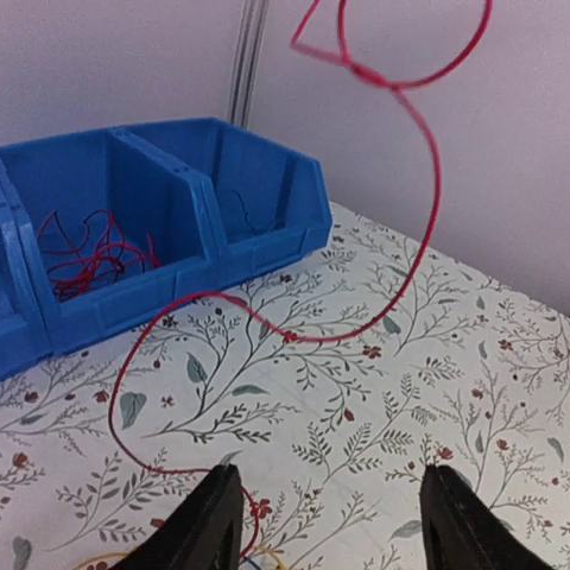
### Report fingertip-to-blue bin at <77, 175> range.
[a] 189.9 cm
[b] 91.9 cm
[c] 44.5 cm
[c]

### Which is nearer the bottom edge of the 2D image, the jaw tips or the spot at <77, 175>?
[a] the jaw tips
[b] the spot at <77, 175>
[a]

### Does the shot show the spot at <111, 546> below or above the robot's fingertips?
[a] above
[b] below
[b]

